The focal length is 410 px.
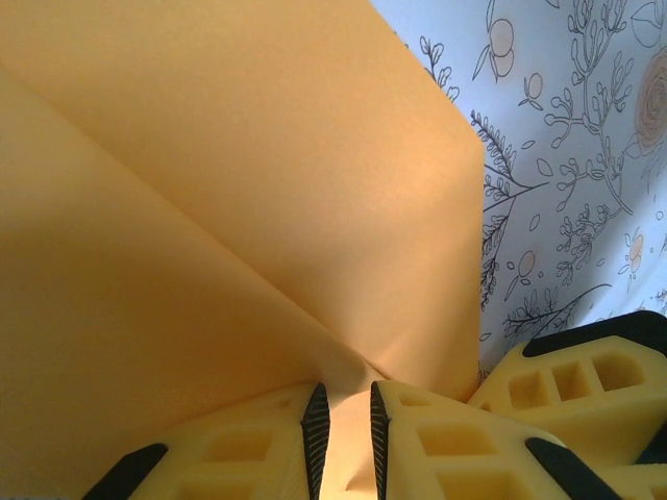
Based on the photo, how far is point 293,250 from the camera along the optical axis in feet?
0.260

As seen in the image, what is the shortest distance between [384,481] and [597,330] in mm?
83

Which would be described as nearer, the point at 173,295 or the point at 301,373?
the point at 173,295

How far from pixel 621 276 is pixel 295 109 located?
18.3 cm

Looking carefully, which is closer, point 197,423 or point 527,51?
point 197,423

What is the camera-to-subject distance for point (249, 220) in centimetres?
7.3

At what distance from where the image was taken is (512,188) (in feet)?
0.388

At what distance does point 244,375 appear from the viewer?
7.8cm

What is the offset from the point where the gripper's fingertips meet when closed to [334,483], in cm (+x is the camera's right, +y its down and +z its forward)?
(-0.3, 2.5, 0.9)

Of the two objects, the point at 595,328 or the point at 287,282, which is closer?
the point at 287,282

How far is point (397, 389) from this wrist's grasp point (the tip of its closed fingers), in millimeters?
17

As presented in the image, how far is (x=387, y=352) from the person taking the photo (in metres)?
0.103

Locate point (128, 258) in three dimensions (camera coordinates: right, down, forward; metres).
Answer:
(-0.031, 0.001, 0.060)

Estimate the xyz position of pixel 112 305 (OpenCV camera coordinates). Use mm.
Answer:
(-34, 8, 61)

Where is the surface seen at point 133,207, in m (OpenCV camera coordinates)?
(-0.030, -0.006, 0.059)

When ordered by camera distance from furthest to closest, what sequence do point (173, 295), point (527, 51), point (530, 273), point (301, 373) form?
point (530, 273)
point (527, 51)
point (301, 373)
point (173, 295)

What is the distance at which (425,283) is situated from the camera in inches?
4.11

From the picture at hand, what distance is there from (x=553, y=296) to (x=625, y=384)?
0.152ft

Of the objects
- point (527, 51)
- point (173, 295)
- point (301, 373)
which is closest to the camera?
point (173, 295)

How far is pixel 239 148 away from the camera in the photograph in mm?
68

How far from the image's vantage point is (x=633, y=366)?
0.107 m

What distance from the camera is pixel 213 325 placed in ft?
0.234

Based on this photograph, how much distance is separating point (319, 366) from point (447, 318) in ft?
0.142

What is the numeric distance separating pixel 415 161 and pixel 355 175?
0.056 feet

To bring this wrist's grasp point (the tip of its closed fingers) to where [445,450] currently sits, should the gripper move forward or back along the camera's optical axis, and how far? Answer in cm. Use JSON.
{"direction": "back", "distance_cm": 2.3}

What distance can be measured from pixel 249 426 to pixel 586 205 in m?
0.141

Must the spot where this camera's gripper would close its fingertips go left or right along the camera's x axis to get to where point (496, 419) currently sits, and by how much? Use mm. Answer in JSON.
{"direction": "right", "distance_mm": 26}
